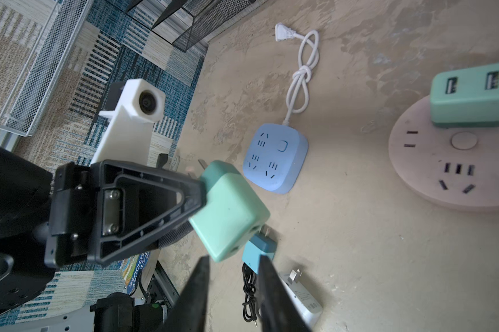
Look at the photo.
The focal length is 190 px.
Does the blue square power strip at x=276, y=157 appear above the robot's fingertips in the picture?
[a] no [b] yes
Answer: b
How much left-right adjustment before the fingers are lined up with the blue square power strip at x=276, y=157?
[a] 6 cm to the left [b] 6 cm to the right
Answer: b
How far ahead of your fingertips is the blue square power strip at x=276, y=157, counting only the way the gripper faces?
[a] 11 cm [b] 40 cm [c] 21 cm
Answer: c
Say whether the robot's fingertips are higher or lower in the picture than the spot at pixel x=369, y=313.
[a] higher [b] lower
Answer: a
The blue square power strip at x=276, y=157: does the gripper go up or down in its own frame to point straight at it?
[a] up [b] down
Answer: b
